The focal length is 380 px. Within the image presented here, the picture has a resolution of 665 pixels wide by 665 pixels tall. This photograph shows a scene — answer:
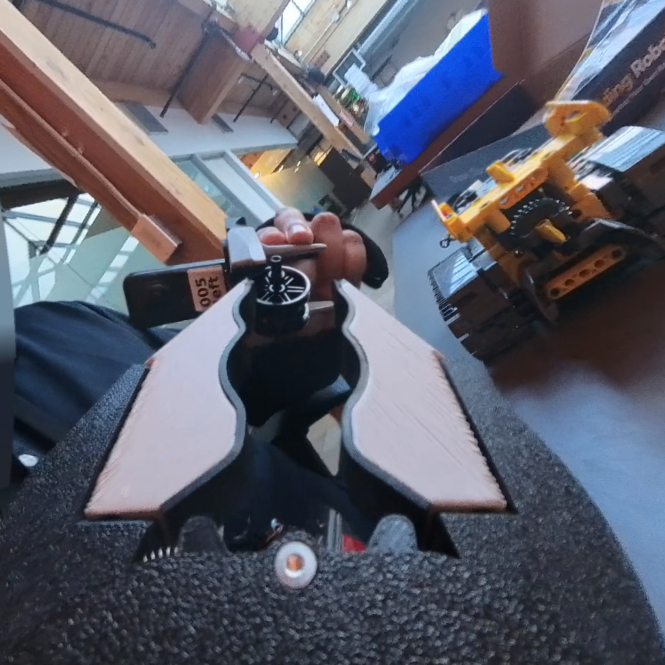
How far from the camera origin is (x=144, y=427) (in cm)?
7.4

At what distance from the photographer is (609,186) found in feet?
0.69

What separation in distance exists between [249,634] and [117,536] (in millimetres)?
26

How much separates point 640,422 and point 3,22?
140.2cm

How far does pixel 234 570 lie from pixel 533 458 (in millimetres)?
57

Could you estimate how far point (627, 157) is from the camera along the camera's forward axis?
0.21 metres

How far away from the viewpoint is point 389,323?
4.42 inches

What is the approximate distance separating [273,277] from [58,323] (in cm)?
31.4

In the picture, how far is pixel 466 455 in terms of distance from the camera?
0.247 ft

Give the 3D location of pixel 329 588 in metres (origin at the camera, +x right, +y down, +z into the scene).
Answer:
(-0.001, 0.033, 0.051)

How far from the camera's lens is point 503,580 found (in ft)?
0.19

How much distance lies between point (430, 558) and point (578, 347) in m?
0.21

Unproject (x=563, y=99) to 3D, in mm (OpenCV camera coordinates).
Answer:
(297, -306, 519)

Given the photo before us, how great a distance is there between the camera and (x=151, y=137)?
3949 mm

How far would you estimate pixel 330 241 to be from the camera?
0.26 metres

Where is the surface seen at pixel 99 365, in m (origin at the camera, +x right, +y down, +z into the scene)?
(-0.219, 0.031, 0.335)

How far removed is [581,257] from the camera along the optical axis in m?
0.22

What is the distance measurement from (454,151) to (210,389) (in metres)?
0.71
